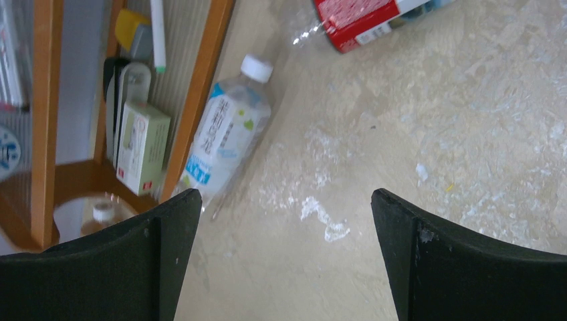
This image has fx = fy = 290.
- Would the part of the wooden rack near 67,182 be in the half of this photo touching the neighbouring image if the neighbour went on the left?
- yes
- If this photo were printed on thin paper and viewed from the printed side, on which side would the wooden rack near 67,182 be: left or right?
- left
